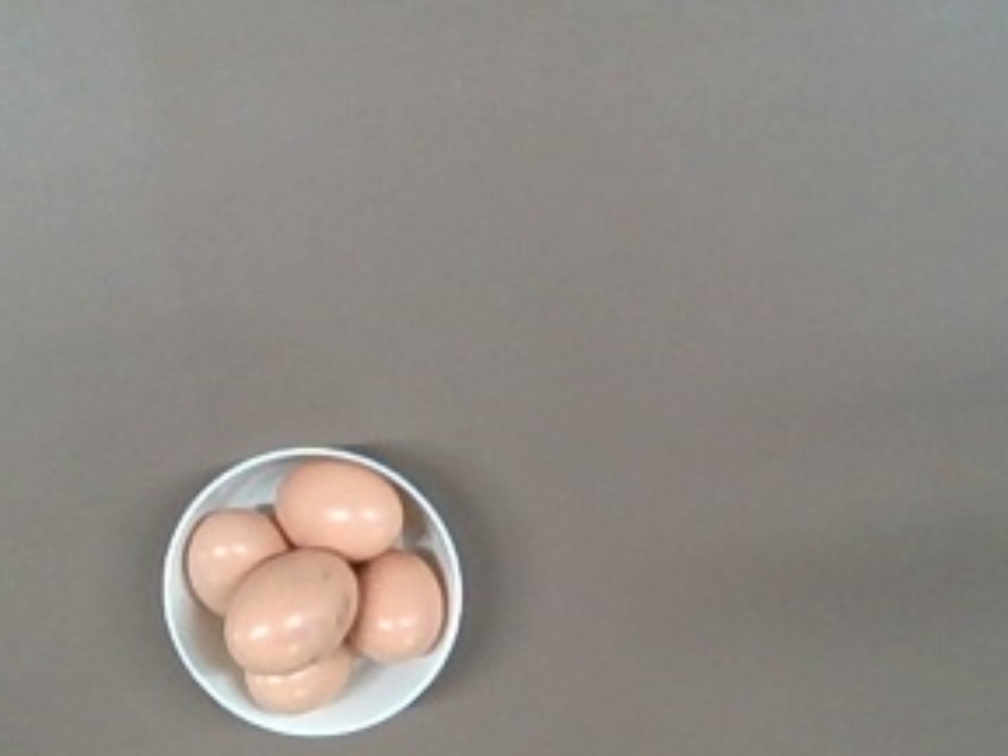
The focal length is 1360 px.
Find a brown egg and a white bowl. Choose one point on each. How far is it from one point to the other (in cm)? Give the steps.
Brown egg: at (288, 621), depth ≈ 51.3 cm
White bowl: at (383, 691), depth ≈ 54.8 cm
Difference in the image plane ≈ 4.9 cm
Depth difference = 54.8 - 51.3 = 3.5 cm
Distance = sqrt(difference in the image plane^2 + depth difference^2) = sqrt(4.9^2 + 3.5^2) = 6.0 cm
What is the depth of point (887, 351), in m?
0.568
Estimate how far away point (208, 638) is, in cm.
55.4
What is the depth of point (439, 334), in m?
0.571
